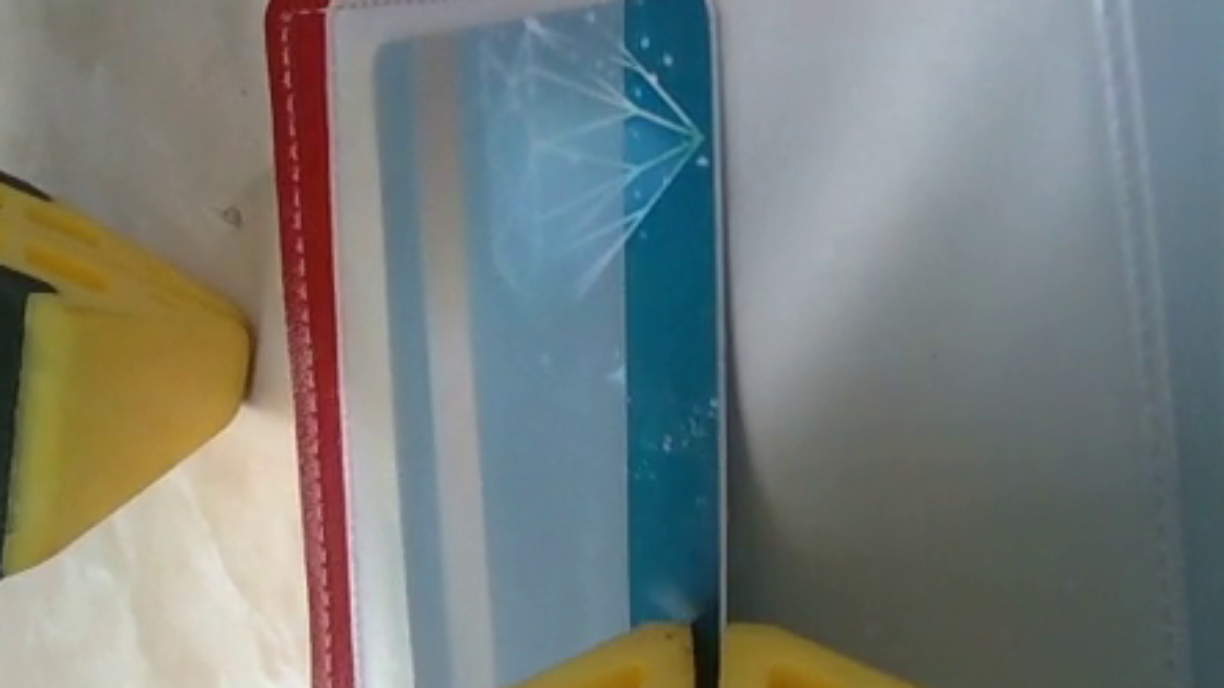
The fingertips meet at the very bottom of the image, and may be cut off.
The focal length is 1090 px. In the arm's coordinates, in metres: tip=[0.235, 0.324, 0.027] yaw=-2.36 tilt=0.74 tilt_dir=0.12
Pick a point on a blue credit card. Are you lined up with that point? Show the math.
Blue credit card: pixel (548, 142)
Going straight down, the gripper lands at: (792, 637)
Offset right in the picture ≈ -0.029 m
Offset up in the picture ≈ 0.049 m
Picture right, in the arm's axes = (cos(yaw), sin(yaw)) = (cos(-2.36), sin(-2.36)) = (-0.710, -0.704)
Picture up, in the arm's axes = (-sin(yaw), cos(yaw)) = (0.704, -0.710)
Move = offset right · picture right + offset up · picture up = -0.029 · (-0.710, -0.704) + 0.049 · (0.704, -0.710) = (0.055, -0.014) m
Goal = tip + move = (0.235, 0.324) + (0.055, -0.014) = (0.290, 0.310) m
Length of the move = √(0.055² + (-0.014)²) = 0.057 m
Lined up (within 0.02 m)? 0.057 ≥ 0.02, so no
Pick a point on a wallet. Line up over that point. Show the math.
Wallet: pixel (1125, 355)
Going straight down, the gripper lands at: (792, 637)
Offset right in the picture ≈ 0.030 m
Offset up in the picture ≈ 0.028 m
Picture right, in the arm's axes = (cos(yaw), sin(yaw)) = (cos(-2.36), sin(-2.36)) = (-0.710, -0.704)
Picture up, in the arm's axes = (-sin(yaw), cos(yaw)) = (0.704, -0.710)
Move = offset right · picture right + offset up · picture up = 0.030 · (-0.710, -0.704) + 0.028 · (0.704, -0.710) = (-0.002, -0.041) m
Goal = tip + move = (0.235, 0.324) + (-0.002, -0.041) = (0.233, 0.283) m
Length of the move = √((-0.002)² + (-0.041)²) = 0.041 m
Already lined up (within 0.02 m)? 0.041 ≥ 0.02, so no
